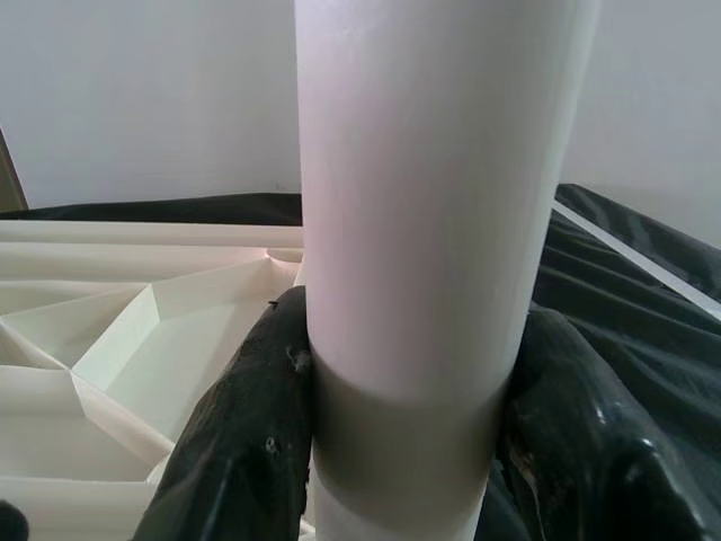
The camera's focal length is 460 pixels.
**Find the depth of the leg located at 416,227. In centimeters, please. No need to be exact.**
6

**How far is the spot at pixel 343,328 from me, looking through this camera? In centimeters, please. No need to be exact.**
6

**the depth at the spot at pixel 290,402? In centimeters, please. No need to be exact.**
6

